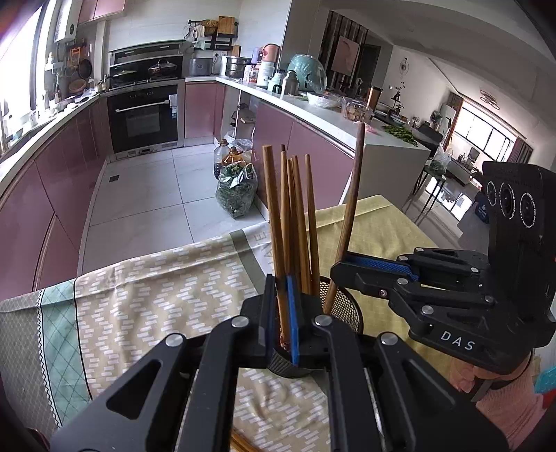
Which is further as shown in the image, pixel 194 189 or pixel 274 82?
pixel 194 189

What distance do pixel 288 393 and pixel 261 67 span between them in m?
1.89

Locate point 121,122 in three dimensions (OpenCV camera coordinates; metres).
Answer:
(-1.584, -1.018, 1.511)

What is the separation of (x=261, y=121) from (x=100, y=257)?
1326 mm

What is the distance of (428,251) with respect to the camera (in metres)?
0.14

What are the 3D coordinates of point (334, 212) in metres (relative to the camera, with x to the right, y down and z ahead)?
(0.113, -0.024, 0.437)

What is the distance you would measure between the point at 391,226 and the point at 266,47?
162.9cm

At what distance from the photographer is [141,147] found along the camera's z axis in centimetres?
184.0

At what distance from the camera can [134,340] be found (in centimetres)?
18.5

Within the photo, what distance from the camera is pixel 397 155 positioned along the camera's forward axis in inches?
29.13

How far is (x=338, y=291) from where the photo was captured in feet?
0.64

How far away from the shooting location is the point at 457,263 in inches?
4.99

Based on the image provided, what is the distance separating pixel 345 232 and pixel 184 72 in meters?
2.60

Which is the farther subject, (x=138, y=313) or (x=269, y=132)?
(x=269, y=132)

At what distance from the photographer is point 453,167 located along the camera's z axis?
3.28m

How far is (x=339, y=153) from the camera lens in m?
0.72

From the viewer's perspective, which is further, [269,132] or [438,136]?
[438,136]

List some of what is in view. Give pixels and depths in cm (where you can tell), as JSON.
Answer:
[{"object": "black mesh holder", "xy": [344, 306]}, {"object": "patterned beige cloth", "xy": [156, 296], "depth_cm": 23.9}]
